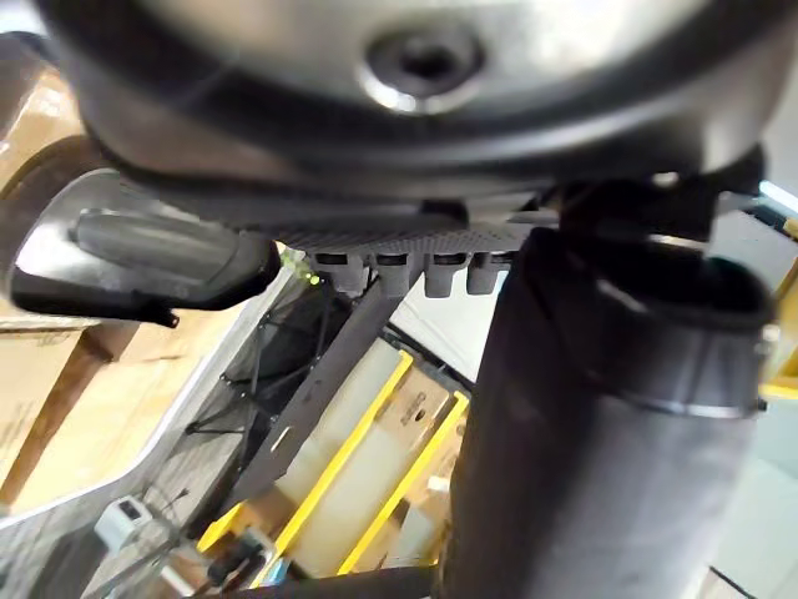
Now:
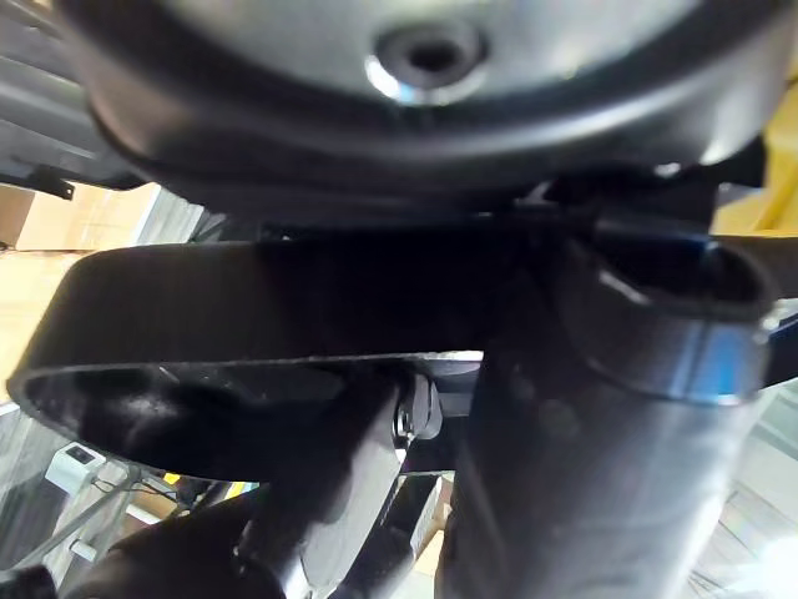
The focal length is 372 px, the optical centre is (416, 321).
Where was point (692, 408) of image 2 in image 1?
moved
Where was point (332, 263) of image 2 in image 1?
out of view
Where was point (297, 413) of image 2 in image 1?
out of view
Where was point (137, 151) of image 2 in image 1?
on the gripper
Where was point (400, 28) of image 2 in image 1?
moved
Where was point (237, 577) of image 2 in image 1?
out of view
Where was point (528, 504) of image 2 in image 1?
on the gripper
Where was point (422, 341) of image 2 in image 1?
moved
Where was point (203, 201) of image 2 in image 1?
on the gripper
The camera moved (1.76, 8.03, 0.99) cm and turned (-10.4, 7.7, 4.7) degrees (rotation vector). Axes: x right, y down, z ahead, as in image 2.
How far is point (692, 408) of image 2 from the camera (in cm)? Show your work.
In image 1: it moved, so can't triangulate
Depth ≈ 4.7 cm
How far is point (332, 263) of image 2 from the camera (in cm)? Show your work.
In image 1: out of view, so can't triangulate
Depth ≈ 8.0 cm
